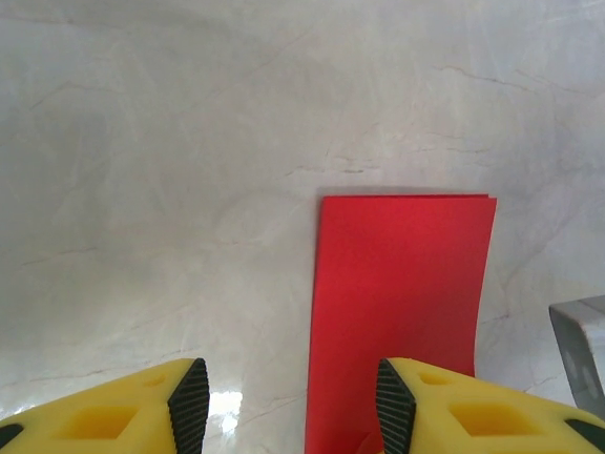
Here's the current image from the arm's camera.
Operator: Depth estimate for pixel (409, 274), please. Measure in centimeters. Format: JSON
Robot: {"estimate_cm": 17.1}
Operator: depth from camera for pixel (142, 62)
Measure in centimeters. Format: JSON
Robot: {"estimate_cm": 10.6}
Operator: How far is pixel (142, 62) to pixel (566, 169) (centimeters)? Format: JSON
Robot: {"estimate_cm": 21.7}
